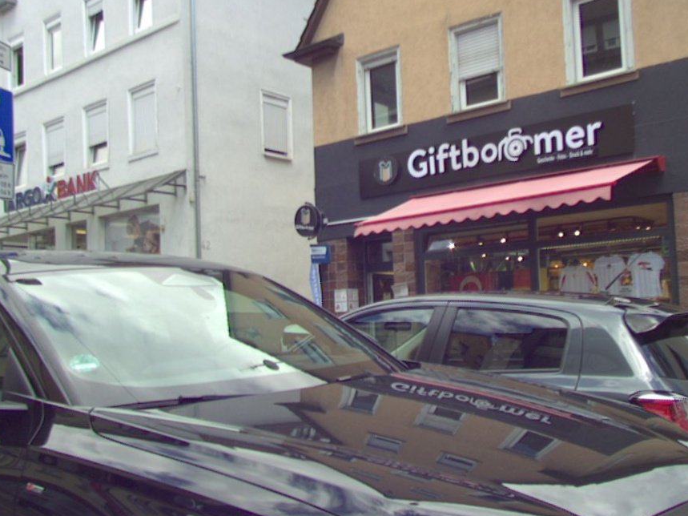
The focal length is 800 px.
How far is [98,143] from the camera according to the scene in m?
20.5

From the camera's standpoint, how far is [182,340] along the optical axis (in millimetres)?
3926

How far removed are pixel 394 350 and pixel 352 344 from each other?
0.19 metres

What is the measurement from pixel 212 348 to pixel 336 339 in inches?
35.8

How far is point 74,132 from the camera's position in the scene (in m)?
21.0

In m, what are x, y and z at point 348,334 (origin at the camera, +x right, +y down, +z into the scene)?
(0.01, 0.31, 3.26)

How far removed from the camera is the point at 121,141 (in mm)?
19675

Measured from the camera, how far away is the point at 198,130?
60.1ft

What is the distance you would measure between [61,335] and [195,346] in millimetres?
1023

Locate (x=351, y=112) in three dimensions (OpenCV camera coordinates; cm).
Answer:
(10, -265, 1516)

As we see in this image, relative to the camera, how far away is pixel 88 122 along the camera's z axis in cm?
2081

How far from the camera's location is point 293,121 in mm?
21082

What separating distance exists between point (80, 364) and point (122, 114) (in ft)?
54.2

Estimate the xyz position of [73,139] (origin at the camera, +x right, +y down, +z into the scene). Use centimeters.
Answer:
(-721, -303, 2089)

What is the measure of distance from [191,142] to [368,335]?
15659 millimetres

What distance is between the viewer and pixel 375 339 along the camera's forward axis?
3.31m

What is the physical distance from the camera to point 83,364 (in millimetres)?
4301
